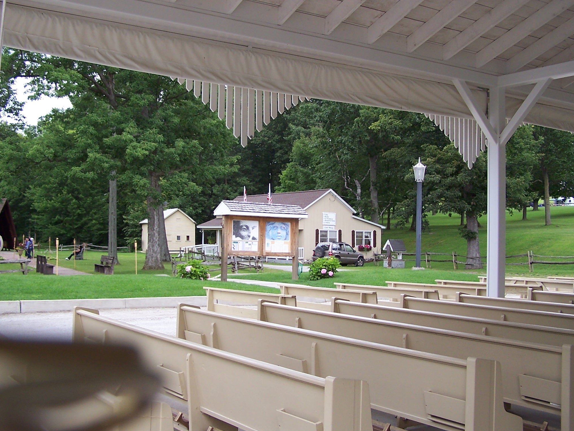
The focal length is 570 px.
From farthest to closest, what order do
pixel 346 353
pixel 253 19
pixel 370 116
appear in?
pixel 370 116 > pixel 253 19 > pixel 346 353

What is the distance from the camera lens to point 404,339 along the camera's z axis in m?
3.71

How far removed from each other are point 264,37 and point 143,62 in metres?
1.19

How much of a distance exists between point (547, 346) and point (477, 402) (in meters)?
0.74

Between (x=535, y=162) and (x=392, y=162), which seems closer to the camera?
(x=535, y=162)

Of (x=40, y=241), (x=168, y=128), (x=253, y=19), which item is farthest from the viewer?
(x=40, y=241)

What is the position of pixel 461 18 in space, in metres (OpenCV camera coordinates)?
(1.92, -2.17, 6.25)

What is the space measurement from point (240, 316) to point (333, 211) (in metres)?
31.3

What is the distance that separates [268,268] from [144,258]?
49.0 feet

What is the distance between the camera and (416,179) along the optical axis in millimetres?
20042

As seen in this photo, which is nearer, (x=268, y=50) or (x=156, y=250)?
(x=268, y=50)

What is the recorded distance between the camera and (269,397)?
2541 millimetres

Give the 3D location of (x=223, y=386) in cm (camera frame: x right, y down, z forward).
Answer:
(-32, 87, 286)

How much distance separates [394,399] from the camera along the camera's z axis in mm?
3016

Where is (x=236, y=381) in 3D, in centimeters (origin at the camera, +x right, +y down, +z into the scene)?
(-25, 81, 276)

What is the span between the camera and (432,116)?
315 inches

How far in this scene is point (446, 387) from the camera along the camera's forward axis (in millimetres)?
2738

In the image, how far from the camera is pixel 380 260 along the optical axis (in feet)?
121

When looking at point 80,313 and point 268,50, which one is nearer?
point 80,313

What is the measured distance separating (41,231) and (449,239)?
1273 inches

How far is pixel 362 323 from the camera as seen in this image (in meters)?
4.05

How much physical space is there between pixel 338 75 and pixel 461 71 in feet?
5.36

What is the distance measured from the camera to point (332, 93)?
21.7 feet
